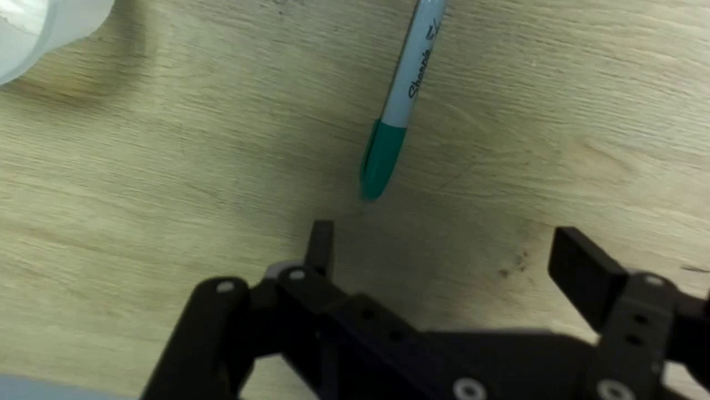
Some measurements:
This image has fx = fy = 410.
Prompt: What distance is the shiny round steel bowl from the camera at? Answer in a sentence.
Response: I can't tell, because I don't see any shiny round steel bowl.

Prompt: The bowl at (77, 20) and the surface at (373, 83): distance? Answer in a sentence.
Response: Between the bowl at (77, 20) and the surface at (373, 83), the distance is 0.161 m.

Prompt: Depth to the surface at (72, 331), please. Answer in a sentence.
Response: Looking through the camera, the surface at (72, 331) is about 0.343 m away.

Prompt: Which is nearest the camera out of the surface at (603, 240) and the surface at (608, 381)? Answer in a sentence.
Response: From the camera's viewpoint, the closer of the surface at (603, 240) and the surface at (608, 381) is the surface at (608, 381).

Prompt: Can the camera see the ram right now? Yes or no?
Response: No.

